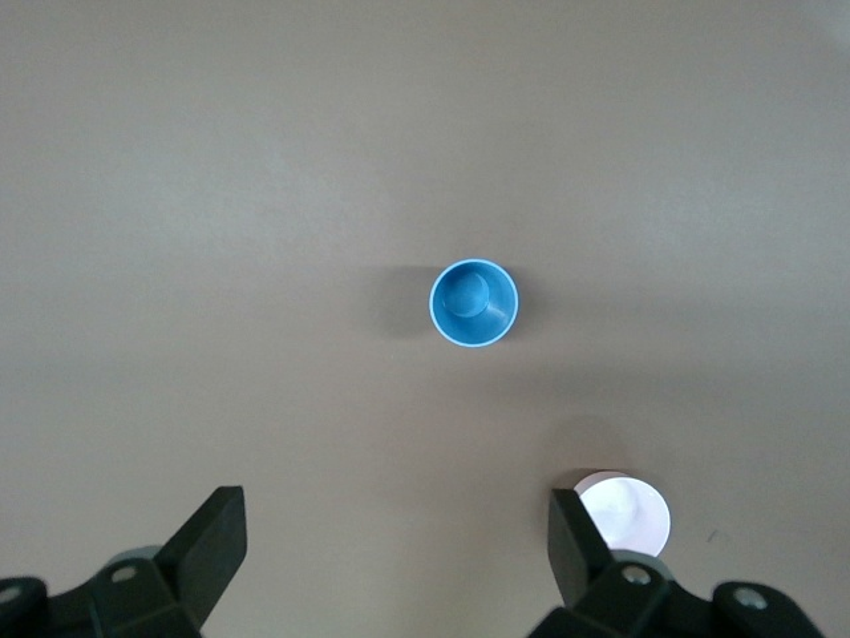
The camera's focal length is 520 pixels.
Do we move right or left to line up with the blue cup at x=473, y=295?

Right

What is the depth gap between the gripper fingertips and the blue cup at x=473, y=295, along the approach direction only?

41.6 cm

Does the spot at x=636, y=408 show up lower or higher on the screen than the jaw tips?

Higher

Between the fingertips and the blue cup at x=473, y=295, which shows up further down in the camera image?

The fingertips

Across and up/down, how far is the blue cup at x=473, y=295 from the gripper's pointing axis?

5.9 cm right / 5.8 cm up

